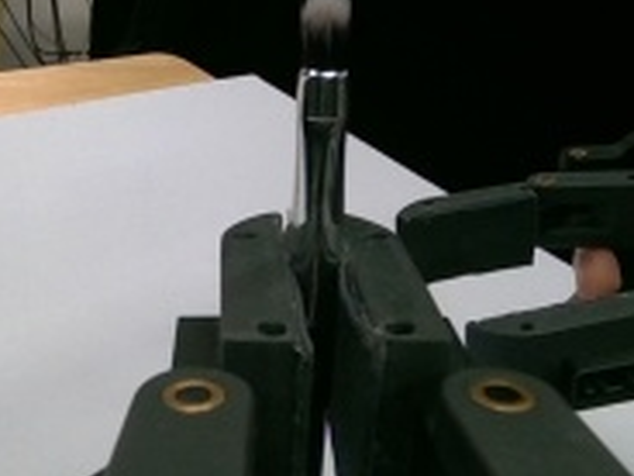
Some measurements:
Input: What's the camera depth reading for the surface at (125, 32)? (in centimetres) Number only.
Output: 155.6
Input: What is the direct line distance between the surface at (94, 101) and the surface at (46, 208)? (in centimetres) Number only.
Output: 15.1
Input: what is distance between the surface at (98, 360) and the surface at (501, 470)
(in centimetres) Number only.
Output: 29.0
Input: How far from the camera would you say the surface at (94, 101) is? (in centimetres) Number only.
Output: 53.2
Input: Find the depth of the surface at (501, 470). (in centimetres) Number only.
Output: 6.3
